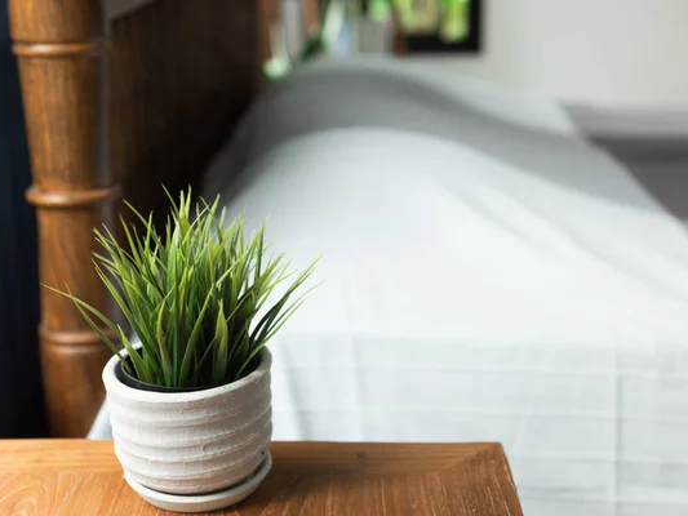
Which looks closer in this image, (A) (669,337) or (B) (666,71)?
(A) (669,337)

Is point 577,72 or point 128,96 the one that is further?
point 577,72

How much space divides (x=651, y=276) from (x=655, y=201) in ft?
1.09

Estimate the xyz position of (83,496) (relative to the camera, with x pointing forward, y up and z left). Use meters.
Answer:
(0.64, -0.17, 0.18)

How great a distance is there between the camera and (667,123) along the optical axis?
2.01 metres

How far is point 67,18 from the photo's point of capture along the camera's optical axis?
0.83 meters

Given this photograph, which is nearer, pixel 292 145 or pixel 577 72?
pixel 292 145

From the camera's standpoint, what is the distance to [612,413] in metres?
0.95

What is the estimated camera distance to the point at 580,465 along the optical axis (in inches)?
37.8

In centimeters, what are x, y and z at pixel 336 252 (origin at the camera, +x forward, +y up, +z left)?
(101, 1, 1)

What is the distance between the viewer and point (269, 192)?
1145 millimetres

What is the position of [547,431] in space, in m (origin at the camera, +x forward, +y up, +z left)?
(0.96, -0.18, -0.21)

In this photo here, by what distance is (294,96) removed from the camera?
159 cm

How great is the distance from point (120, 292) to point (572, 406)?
50 centimetres

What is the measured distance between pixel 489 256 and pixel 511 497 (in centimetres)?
44

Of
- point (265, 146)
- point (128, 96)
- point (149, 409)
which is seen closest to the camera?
point (149, 409)

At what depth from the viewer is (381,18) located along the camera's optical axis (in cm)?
337

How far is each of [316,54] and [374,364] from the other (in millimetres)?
1987

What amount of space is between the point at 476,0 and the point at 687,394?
9.78ft

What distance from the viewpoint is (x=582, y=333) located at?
3.11 ft

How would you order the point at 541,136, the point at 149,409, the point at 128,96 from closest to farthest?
the point at 149,409 → the point at 128,96 → the point at 541,136

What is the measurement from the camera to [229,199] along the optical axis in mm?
1258

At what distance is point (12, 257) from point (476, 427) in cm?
56
